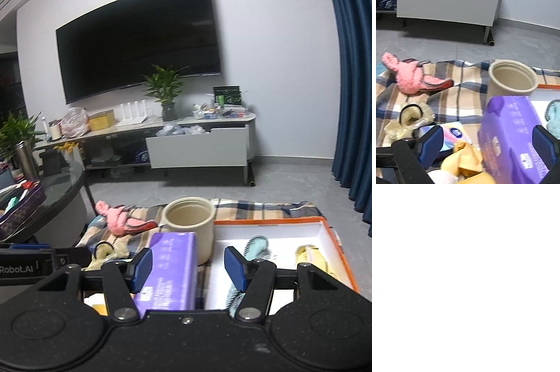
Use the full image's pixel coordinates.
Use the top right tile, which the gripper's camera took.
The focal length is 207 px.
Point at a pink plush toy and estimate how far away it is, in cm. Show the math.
Position in the image: (414, 77)
Opposite edges: (411, 95), (420, 62)
Span in the image = √((420 - 411)² + (95 - 62)²) = 34 px
Actual span ≈ 7.1 cm
Distance from the camera = focal length · actual span / span in the image = 207 · 7.1 / 34 = 43.2 cm
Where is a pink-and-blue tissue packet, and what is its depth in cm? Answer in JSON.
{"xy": [455, 132], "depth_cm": 33.2}
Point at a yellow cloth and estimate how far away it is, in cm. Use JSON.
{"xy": [465, 159], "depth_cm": 27.9}
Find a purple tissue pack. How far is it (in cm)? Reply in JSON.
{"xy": [511, 139], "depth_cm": 25.6}
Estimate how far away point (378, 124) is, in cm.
33.4
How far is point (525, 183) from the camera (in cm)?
20.9
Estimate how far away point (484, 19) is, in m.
1.237
